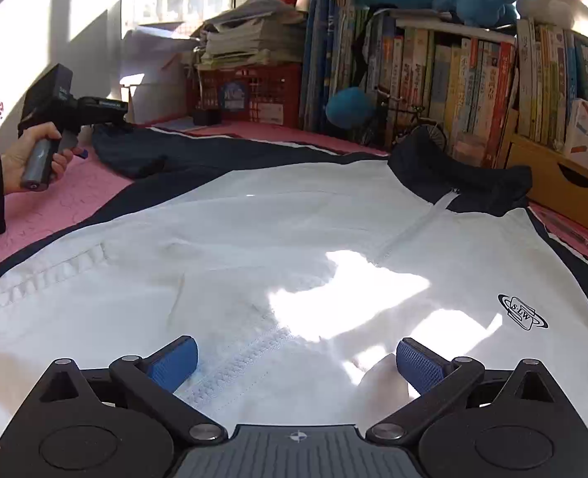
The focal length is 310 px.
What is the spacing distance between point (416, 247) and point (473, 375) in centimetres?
16.1

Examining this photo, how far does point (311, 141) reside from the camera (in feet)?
1.66

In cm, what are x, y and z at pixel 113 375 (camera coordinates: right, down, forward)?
(-5.2, 3.8, 7.2)

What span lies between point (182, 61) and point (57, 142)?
492mm

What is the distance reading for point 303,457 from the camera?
0.151 feet

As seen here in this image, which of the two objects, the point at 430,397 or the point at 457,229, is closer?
the point at 430,397

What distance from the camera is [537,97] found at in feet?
1.12

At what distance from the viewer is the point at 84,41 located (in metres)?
0.46

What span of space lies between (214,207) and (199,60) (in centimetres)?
54.9

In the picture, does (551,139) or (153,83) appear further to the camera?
(153,83)

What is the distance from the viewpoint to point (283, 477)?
0.135 ft

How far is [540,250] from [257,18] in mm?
586

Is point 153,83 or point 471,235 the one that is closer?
point 471,235

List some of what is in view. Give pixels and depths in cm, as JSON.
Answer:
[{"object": "white jacket", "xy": [249, 250], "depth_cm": 20.3}]

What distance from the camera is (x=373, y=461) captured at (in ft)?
0.14

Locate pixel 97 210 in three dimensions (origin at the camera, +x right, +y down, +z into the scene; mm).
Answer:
(-199, -33, 271)

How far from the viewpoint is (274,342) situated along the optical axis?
0.14m

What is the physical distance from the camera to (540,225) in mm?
250
